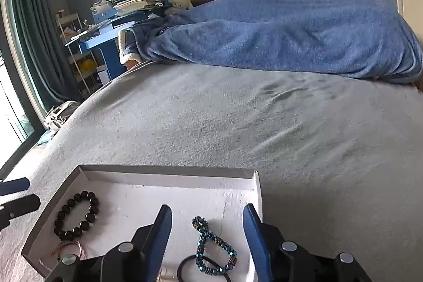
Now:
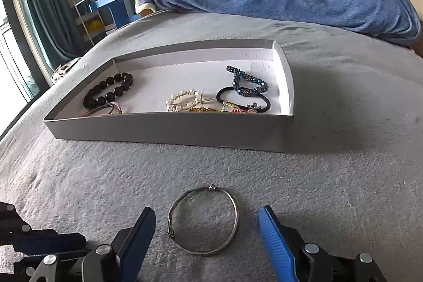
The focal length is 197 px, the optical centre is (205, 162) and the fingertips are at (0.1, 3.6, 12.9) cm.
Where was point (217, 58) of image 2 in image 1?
[188, 185]
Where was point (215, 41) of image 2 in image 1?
[186, 168]
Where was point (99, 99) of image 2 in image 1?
[67, 233]
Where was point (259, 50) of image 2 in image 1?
[237, 180]
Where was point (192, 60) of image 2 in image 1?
[160, 183]
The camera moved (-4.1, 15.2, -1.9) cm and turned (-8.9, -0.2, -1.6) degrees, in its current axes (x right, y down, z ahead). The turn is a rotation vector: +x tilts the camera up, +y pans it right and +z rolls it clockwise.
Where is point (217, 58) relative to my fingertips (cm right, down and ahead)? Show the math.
In image 1: (188, 185)
Lens distortion: too large to triangulate
Depth by eye ≈ 27.6 cm
Right of the camera ≈ 1.9 cm
Down from the camera ≈ -16.1 cm
Offset = (right, down, depth) - fingertips = (1.9, -16.1, 27.6) - (0.1, 3.6, 12.9) = (1.8, -19.7, 14.7) cm
Between the fingers? no
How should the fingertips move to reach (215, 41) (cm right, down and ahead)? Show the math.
In image 1: (186, 168)
Lens distortion: too large to triangulate
Depth by eye ≈ 25.8 cm
Right of the camera ≈ 1.6 cm
Down from the camera ≈ -18.4 cm
Offset = (right, down, depth) - fingertips = (1.6, -18.4, 25.8) - (0.1, 3.6, 12.9) = (1.5, -22.0, 12.9) cm
Between the fingers? no
